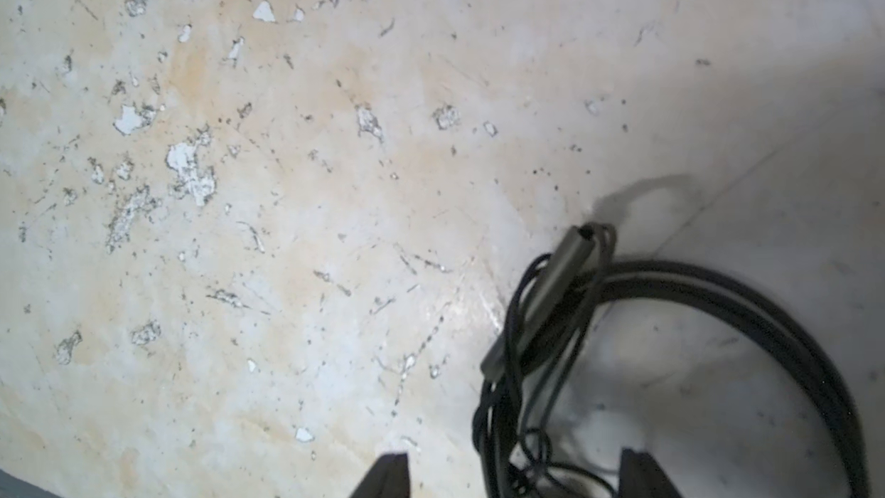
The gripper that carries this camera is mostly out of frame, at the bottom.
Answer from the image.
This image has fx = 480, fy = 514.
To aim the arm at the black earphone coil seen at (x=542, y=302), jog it 0.8 centimeters to the right and 2.5 centimeters up.
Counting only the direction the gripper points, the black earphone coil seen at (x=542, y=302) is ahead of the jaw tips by 2.1 centimeters.
